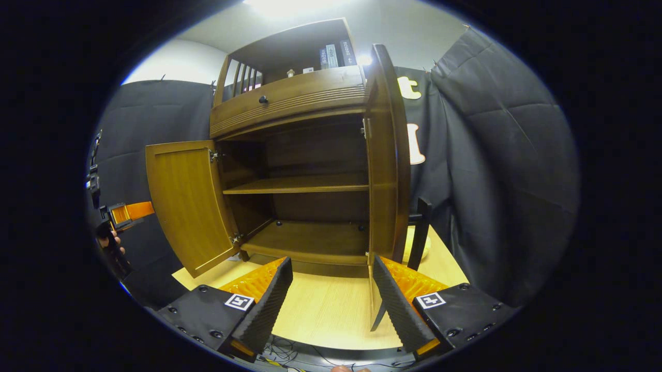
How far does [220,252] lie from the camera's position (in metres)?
0.291

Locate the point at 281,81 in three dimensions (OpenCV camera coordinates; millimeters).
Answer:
(-82, -200, 206)

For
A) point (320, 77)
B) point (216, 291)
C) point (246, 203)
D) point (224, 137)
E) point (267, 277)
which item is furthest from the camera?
point (246, 203)

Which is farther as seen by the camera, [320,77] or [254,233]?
[254,233]

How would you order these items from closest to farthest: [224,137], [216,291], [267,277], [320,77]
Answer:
[216,291]
[267,277]
[320,77]
[224,137]

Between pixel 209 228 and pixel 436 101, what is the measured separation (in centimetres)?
87.0

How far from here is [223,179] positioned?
32.5 centimetres

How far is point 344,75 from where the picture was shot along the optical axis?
0.188 m

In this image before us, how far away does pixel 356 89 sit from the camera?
0.629 ft

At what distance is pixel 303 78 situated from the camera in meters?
0.199

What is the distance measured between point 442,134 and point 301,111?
0.548 meters

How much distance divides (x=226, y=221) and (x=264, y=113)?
0.281m

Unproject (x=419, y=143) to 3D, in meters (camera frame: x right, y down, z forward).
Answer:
(0.319, -0.192, 0.525)

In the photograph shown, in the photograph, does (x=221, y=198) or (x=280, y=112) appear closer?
(x=280, y=112)

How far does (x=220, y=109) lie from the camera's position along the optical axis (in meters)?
0.240

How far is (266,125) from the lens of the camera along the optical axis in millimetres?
238

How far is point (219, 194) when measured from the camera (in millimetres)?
311

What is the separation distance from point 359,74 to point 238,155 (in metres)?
0.349

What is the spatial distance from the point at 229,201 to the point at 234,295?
0.340m

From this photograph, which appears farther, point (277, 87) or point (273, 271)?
point (277, 87)

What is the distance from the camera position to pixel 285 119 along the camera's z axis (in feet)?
0.750

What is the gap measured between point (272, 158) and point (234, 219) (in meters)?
0.243

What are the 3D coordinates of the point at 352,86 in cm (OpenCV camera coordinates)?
(2.9, -16.8, 19.1)
